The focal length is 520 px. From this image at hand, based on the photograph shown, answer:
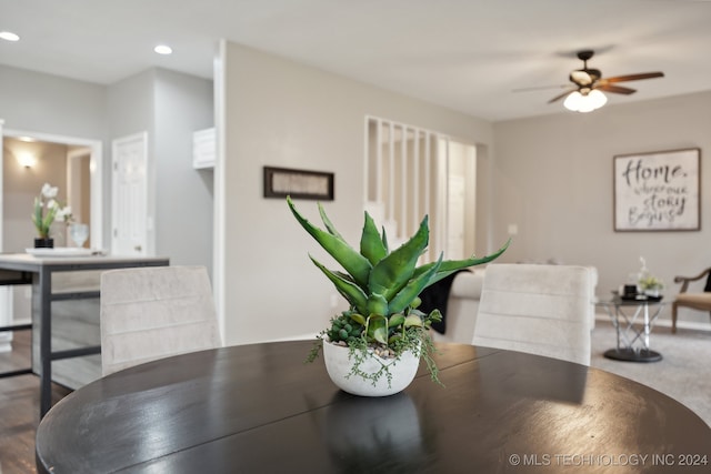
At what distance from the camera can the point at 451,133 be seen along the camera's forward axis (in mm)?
6719

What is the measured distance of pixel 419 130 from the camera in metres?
6.24

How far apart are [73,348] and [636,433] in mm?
3382

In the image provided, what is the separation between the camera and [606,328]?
5.75m

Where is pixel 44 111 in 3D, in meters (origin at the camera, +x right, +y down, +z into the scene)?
(-3.11, -1.26, 5.21)

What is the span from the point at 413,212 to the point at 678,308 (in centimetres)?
320

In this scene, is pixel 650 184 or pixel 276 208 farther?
pixel 650 184

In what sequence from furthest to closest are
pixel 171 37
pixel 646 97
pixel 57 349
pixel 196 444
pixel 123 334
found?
pixel 646 97 → pixel 171 37 → pixel 57 349 → pixel 123 334 → pixel 196 444

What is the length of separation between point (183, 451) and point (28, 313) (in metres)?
6.23

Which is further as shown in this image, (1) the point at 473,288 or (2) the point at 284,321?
(2) the point at 284,321

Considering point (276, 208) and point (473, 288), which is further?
point (276, 208)

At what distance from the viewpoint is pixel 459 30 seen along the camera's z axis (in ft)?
13.2

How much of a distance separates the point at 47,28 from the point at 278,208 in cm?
229

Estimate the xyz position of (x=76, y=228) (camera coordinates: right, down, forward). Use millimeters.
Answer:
(-1861, -59, 3465)

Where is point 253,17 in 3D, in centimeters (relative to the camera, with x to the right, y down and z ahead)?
(-75, -161, 381)

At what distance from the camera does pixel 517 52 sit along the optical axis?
4523 mm

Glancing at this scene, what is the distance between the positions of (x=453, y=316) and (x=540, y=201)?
3.82 m

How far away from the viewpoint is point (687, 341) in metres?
5.05

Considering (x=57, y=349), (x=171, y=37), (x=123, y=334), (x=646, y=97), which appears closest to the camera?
(x=123, y=334)

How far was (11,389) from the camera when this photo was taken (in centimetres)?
350

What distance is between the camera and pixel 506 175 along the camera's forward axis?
292 inches

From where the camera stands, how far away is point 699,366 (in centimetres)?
407

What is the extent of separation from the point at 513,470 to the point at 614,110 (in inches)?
262
